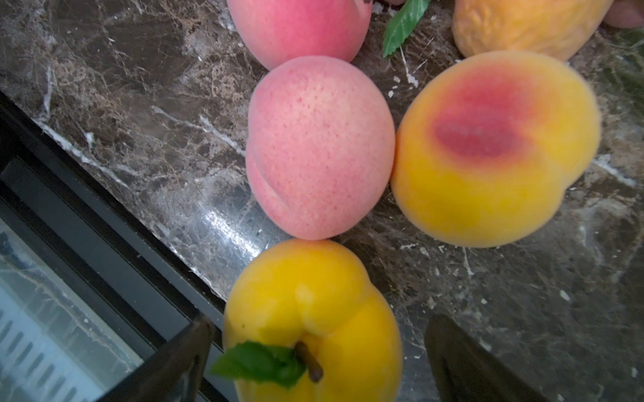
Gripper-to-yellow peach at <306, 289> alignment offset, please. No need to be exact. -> 0.01 m left; 0.02 m up
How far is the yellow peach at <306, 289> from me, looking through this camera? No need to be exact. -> approx. 0.09 m
